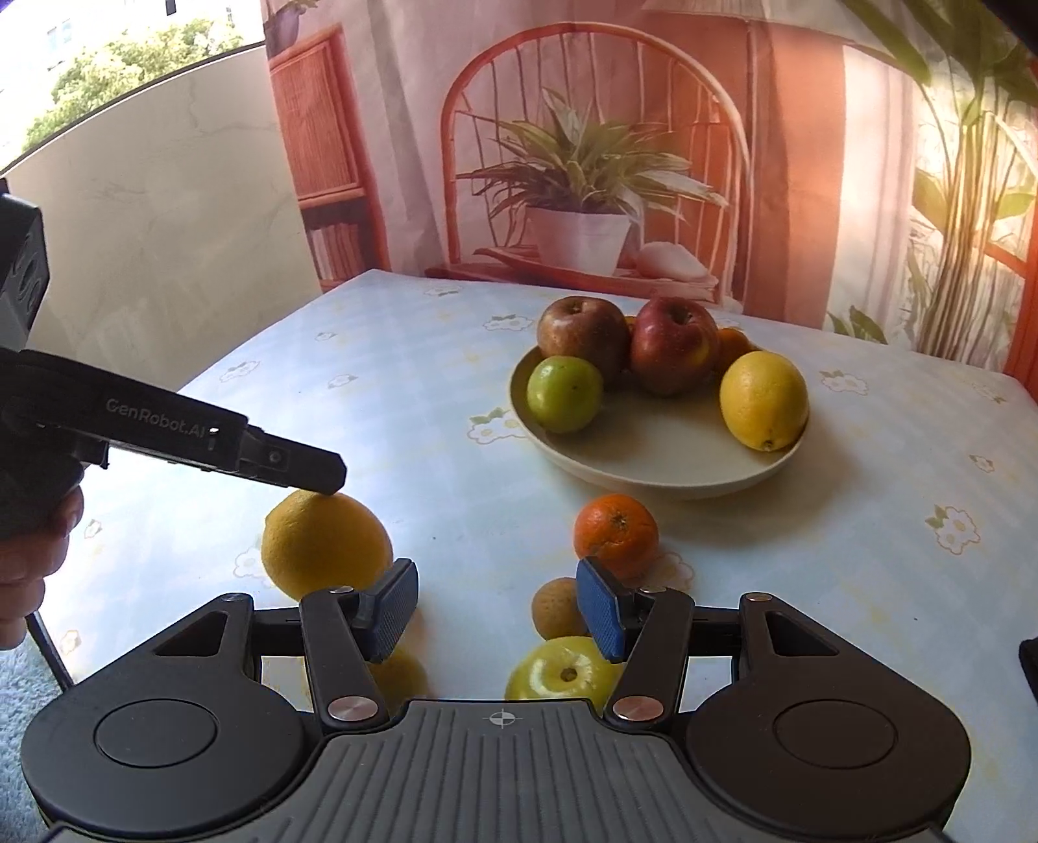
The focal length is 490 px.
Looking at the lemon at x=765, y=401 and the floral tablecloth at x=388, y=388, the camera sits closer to the lemon.
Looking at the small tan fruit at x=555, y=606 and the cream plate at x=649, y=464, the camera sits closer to the small tan fruit.
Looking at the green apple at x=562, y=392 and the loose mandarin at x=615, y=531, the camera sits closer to the loose mandarin.
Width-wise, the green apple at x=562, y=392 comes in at 4.6 centimeters.
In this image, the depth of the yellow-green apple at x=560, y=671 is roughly 14.4 centimeters.
